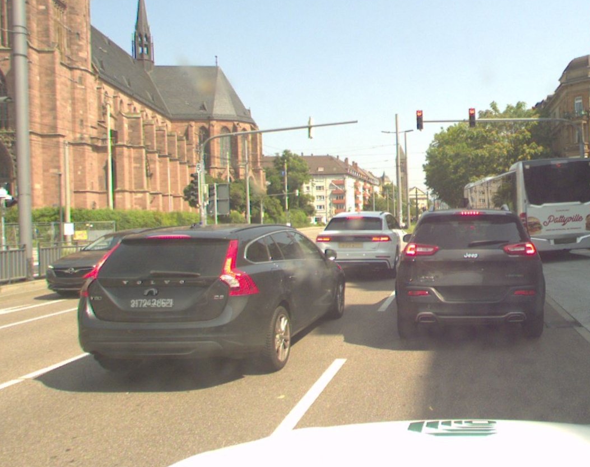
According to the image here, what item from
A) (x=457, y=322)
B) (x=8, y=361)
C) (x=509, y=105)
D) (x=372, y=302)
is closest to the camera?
(x=457, y=322)

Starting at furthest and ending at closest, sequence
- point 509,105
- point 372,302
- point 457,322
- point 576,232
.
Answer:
point 509,105, point 576,232, point 372,302, point 457,322

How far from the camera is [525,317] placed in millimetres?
5942

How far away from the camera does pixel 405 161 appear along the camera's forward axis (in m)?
53.7

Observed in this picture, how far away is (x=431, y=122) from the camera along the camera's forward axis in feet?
75.2

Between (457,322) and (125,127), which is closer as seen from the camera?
(457,322)

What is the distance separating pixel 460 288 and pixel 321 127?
60.8ft

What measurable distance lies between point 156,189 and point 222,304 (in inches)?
3120

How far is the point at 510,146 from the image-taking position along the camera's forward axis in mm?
58267

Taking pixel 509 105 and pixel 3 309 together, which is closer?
pixel 3 309

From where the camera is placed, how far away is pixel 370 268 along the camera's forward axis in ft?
41.9

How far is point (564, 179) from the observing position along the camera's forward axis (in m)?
14.1

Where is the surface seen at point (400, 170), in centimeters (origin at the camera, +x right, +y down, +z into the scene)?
(897, -512, 4427)

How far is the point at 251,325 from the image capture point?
5.25 metres

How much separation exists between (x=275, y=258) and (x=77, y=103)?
74765mm

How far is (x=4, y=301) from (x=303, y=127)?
1317 cm

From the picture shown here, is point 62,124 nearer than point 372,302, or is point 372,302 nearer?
point 372,302

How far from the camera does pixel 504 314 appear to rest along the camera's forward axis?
580cm

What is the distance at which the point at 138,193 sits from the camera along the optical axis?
254ft

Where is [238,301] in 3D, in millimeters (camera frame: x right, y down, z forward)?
(-423, 606, 5279)

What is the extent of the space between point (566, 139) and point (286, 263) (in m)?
61.7

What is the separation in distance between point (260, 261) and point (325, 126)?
62.4 feet

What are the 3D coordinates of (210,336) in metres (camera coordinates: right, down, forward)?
(-0.64, 0.88, 5.17)
